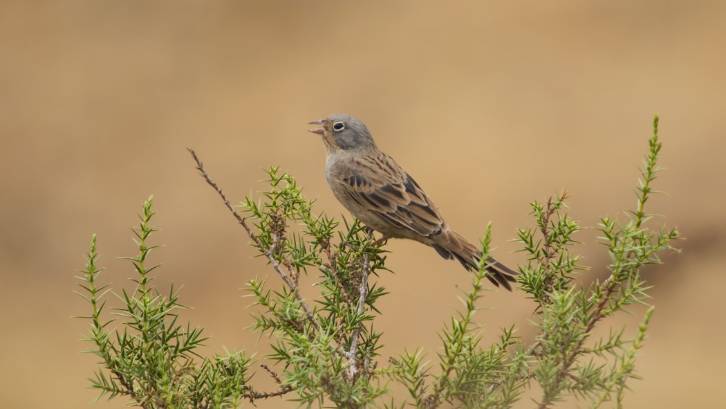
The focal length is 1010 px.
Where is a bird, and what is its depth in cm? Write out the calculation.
Location: (391, 196)
Edges: (310, 122), (510, 289)
Size in pixels = √((510 − 310)² + (289 − 122)²) = 261 px
Physical size ≈ 14.8 cm
Distance = focal length × physical size / size in pixels = 1010 × 14.8 / 261 = 57.3 cm
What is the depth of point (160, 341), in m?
0.37
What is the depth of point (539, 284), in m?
0.38
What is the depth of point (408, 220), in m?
0.55
